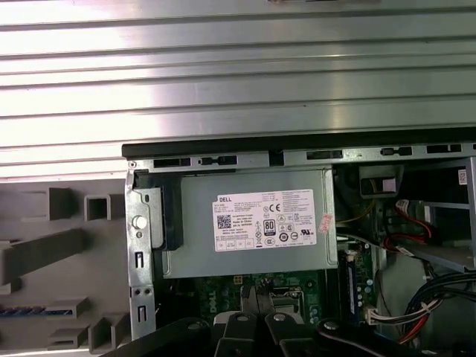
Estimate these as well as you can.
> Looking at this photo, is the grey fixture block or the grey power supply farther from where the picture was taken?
The grey fixture block.
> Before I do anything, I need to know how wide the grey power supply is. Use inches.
4.1 inches.
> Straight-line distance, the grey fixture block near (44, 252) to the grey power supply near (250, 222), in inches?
8.7 inches.
